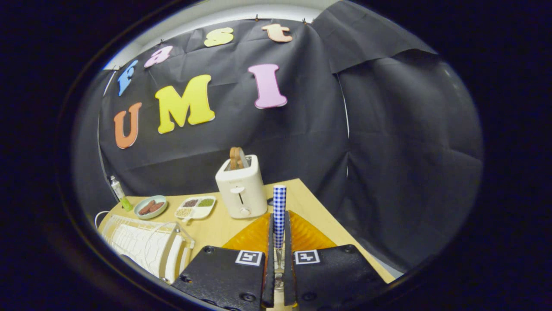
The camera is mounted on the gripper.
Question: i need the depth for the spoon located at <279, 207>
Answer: 12.4 centimetres

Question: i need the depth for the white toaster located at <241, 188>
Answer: 33.9 centimetres

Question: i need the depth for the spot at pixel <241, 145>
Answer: 65.2 centimetres

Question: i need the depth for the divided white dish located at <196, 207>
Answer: 42.4 centimetres

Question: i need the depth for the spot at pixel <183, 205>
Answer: 43.1 centimetres

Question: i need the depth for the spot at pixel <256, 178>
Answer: 36.4 centimetres

